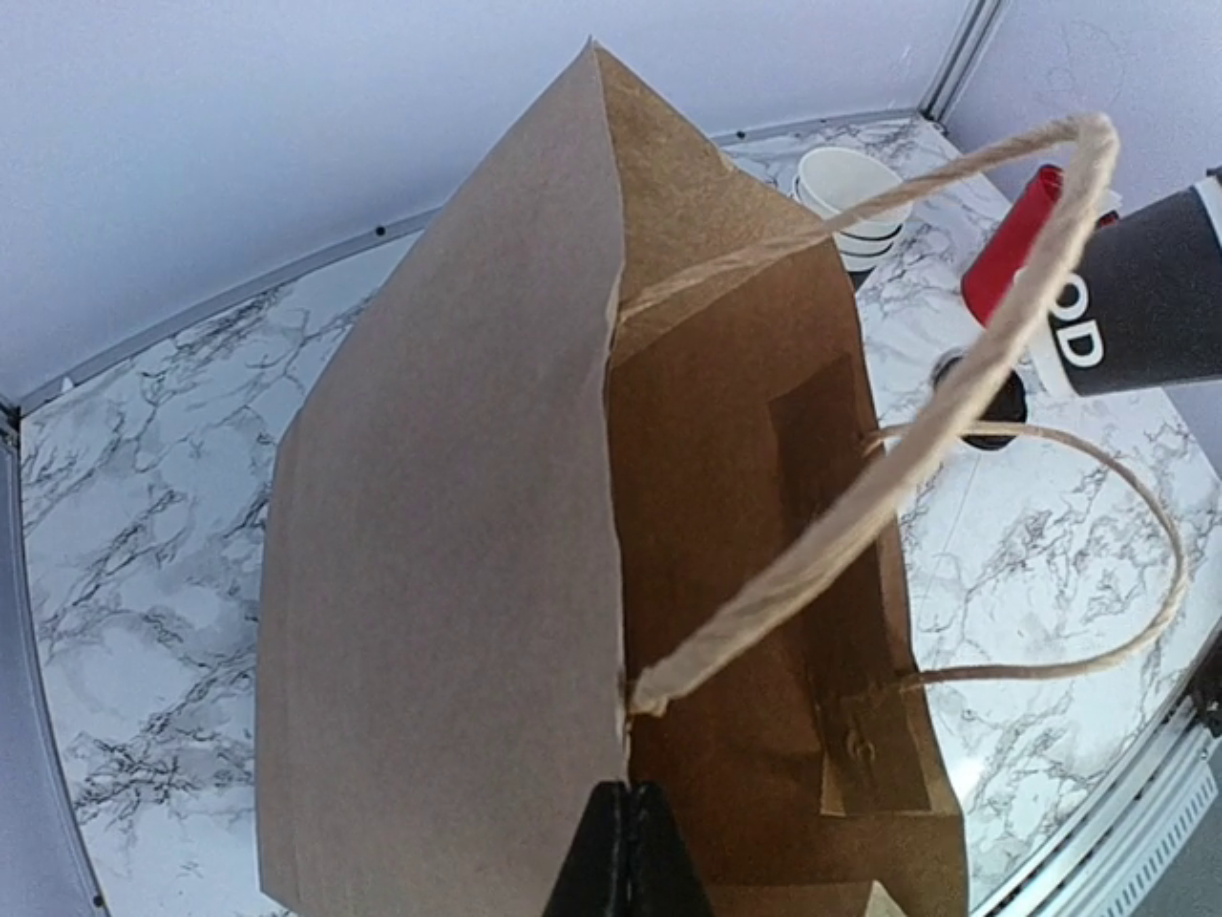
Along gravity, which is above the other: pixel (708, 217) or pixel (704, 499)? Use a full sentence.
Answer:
The one that's higher is pixel (708, 217).
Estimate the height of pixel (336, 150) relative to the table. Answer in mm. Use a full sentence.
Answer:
Relative to the table, the height of pixel (336, 150) is 87 millimetres.
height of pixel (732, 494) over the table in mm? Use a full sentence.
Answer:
Relative to the table, the height of pixel (732, 494) is 214 millimetres.
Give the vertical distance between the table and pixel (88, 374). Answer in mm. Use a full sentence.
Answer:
Pixel (88, 374) is 0 millimetres above the table.
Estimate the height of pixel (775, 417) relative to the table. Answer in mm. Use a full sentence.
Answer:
Measured up from the table, pixel (775, 417) is at 231 millimetres.
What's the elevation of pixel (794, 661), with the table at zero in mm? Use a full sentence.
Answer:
Pixel (794, 661) is 210 millimetres above the table.
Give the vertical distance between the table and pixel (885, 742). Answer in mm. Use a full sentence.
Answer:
Pixel (885, 742) is 234 millimetres above the table.
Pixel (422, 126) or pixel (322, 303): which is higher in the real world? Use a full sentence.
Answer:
Of pixel (422, 126) and pixel (322, 303), pixel (422, 126) is higher.
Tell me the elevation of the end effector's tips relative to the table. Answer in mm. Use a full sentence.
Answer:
The tool tip's height over the table is 306 millimetres.
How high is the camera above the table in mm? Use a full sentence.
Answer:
The lens's height over the table is 412 millimetres.
